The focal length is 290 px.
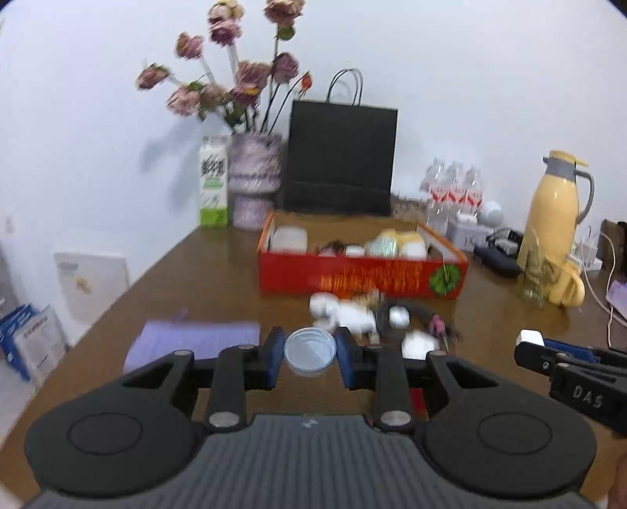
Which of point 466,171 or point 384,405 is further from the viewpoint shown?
point 466,171

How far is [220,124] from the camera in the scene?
2.366 feet

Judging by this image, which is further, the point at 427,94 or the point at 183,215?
the point at 183,215

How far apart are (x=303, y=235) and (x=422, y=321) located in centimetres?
29.6

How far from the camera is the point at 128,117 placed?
27.62 inches

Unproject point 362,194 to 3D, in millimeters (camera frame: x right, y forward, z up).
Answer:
(123, 680, 163)

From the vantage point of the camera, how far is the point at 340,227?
2.037 feet

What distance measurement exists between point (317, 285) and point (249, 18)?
0.75m

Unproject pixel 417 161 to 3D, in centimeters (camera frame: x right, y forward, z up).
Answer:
(29.9, 74.7, 28.3)

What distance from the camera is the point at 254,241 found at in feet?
2.08

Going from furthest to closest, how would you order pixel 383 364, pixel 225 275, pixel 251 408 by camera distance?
pixel 225 275, pixel 251 408, pixel 383 364

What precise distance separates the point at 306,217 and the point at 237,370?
21.23 inches

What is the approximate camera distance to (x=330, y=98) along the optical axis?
68.7 centimetres

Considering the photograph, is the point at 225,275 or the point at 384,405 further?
the point at 225,275

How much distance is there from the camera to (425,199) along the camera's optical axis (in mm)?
679

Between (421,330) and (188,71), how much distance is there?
85.8 centimetres

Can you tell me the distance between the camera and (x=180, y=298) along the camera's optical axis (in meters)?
0.40

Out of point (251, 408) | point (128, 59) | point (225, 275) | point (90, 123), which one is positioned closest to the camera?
point (251, 408)

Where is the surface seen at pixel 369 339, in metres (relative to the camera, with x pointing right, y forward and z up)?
(0.071, 0.340, -0.092)

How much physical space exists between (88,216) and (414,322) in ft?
3.52

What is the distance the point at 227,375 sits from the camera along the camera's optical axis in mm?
80

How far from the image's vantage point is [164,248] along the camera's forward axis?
866 mm

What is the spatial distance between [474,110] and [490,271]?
48.2 centimetres
